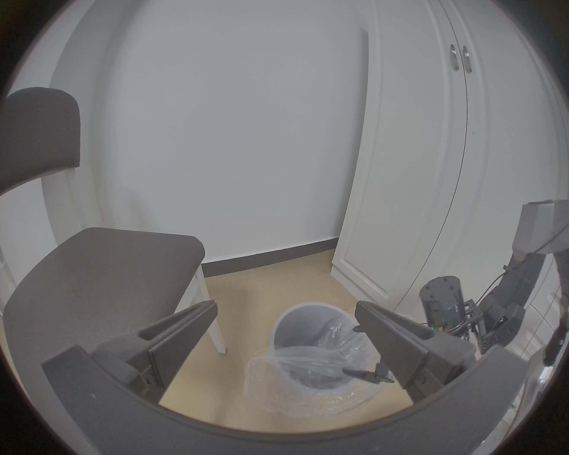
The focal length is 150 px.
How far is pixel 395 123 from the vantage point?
40.4cm

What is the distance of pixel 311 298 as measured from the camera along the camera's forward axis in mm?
683

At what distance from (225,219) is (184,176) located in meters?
0.25

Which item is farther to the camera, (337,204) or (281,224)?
(337,204)

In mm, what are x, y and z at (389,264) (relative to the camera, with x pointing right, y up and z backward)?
(407, -144, -515)

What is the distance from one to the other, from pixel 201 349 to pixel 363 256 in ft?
2.41

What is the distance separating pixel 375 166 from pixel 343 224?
0.30m

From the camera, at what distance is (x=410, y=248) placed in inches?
17.14

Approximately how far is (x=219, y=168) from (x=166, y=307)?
0.55m

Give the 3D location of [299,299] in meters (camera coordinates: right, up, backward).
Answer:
(0.067, -0.334, -0.674)

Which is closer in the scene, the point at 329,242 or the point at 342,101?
the point at 342,101

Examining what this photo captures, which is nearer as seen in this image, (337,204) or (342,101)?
(342,101)

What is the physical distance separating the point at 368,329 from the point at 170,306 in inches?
7.40

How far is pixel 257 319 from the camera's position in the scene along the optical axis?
557 millimetres

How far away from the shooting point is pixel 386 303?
1.722 ft

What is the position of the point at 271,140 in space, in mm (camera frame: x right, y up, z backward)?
(-58, 371, -596)

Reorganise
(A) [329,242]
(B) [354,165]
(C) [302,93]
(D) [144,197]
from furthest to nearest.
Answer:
(A) [329,242], (B) [354,165], (C) [302,93], (D) [144,197]

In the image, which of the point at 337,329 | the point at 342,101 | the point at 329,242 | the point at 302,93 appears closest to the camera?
the point at 337,329

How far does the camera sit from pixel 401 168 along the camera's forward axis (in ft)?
1.42

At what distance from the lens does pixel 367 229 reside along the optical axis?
0.59 metres

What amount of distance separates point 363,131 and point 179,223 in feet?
2.82

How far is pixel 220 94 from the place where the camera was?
0.43m

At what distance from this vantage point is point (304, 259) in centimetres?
96.1
